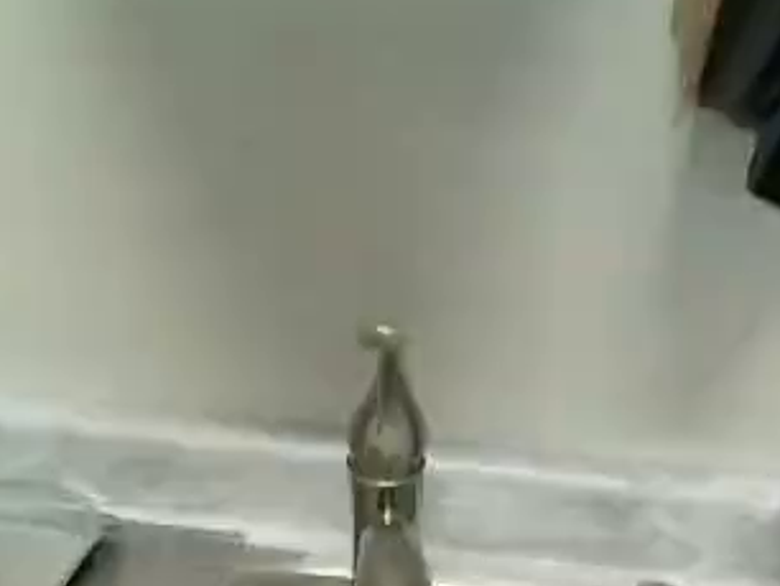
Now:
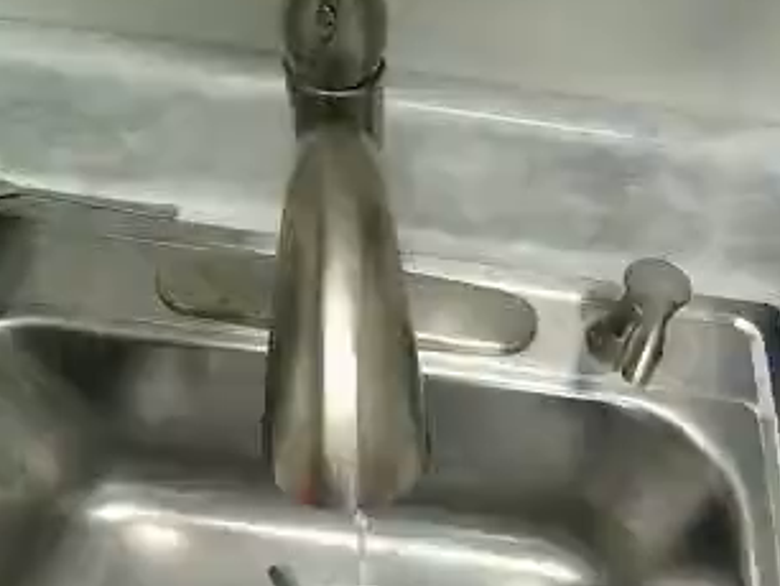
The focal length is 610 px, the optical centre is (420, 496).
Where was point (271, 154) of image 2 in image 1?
[329, 499]
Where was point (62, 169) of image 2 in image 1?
[159, 506]
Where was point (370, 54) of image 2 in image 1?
[415, 454]
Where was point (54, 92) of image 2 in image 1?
[162, 455]
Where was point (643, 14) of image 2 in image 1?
[622, 405]
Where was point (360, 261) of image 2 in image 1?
out of view
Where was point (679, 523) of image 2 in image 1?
out of view
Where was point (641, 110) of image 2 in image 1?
[629, 465]
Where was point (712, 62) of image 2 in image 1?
[681, 433]
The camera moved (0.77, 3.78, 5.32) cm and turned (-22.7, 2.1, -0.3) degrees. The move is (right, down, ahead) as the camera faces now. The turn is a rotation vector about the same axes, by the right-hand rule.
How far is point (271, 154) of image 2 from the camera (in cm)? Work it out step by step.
Same point in image 1: (329, 499)
Lens distortion: small
Corrected for the turn = (329, 499) rotated by (22.7, -2.1, 0.3) degrees = (298, 243)
Disparity in y = 243 - 154 = 89 px
Pixels from centre = 243 - 496 = -253 px
Depth = (focal length * move down - pixels from centre * move ahead) / disparity = (610 * 3.78 - (-253) * 5.32) / 89 = (2305.8 - (-1345.96)) / 89 = 3651.76 / 89 = 41.0 cm
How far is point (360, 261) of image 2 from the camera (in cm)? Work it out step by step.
Same point in image 1: out of view, so can't triangulate
Depth by eye ~ 17.6 cm
